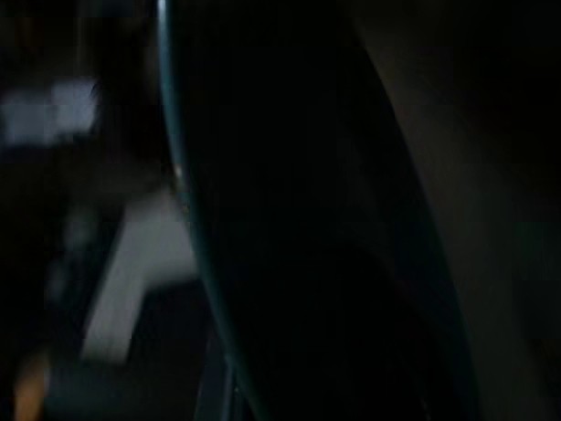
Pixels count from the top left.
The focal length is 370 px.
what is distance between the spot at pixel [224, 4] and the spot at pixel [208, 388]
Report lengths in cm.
7.9

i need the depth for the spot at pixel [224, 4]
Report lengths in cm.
7.8

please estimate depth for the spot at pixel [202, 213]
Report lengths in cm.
6.9

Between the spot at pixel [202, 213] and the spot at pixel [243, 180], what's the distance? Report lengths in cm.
1.5

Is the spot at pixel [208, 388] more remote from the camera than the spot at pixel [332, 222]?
No

